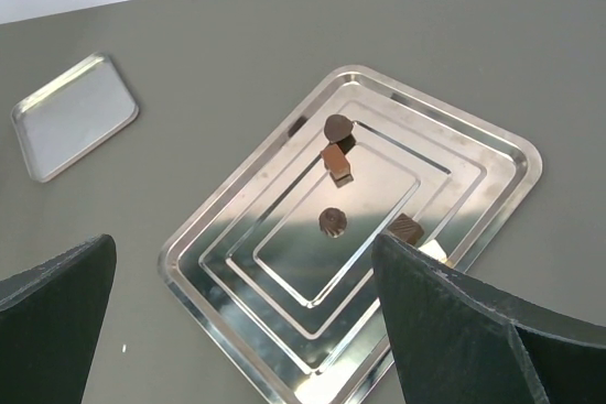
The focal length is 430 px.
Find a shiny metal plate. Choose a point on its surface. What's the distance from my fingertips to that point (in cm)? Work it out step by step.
Where the fingertips would meet: at (242, 242), depth ≈ 14.9 cm
Shiny metal plate: at (281, 293), depth ≈ 43.1 cm
Forward = object depth − fingertip depth = 43.1 − 14.9 = 28.2 cm
Right of the fingertips ≈ 3.2 cm
Down from the fingertips ≈ 8.9 cm
Distance = √(forward² + right² + down²) = √(28.2² + 3.2² + 8.9²) = 29.7 cm
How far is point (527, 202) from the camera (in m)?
0.401
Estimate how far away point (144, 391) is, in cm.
42.6
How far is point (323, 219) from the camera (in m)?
0.443
